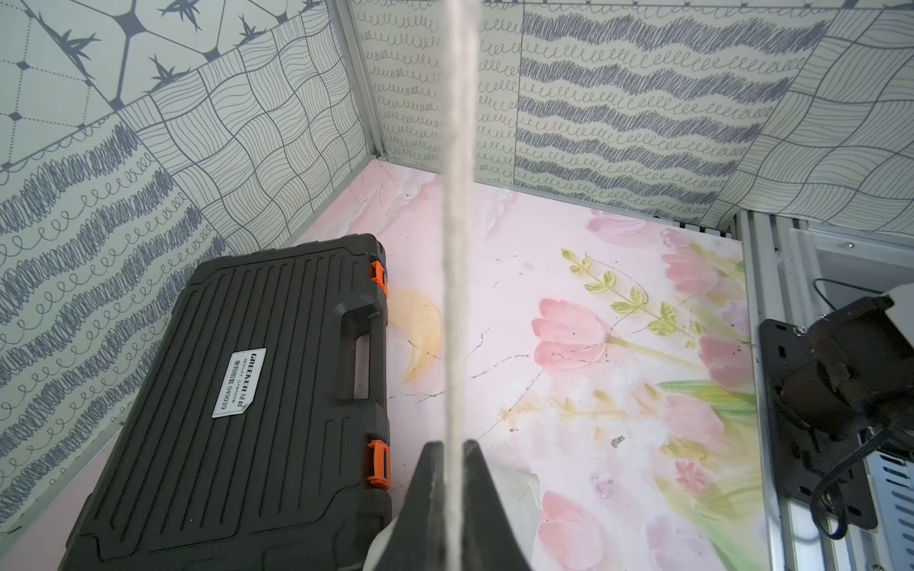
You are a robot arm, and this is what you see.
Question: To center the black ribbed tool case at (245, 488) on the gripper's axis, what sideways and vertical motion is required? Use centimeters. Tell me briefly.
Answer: Shift 18.7 centimeters left and 20.4 centimeters down.

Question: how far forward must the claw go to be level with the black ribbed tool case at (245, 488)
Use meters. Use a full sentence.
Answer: For the fingertips to be even with the black ribbed tool case at (245, 488), the arm must advance 0.117 meters.

